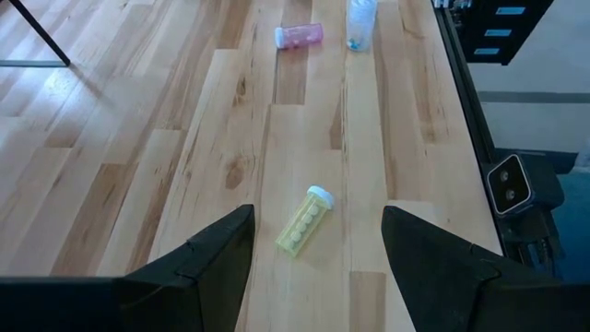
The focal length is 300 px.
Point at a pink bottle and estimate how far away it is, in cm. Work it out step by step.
Pixel: (298, 36)
Endpoints: (276, 38), (322, 33)
Size in pixels = √((322 − 276)² + (38 − 33)²) = 46 px
Real size ≈ 6.3 cm
Distance = focal length × real size ÷ size in pixels = 300 × 6.3 ÷ 46 = 41.1 cm
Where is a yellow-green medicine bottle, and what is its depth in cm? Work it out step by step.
Pixel: (318, 202)
Endpoints: (282, 248), (326, 190)
Size in pixels = √((326 − 282)² + (248 − 190)²) = 73 px
Real size ≈ 6.6 cm
Distance = focal length × real size ÷ size in pixels = 300 × 6.6 ÷ 73 = 27.1 cm
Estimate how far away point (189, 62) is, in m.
0.407
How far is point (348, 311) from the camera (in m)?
0.241
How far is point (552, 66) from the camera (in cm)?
155.0
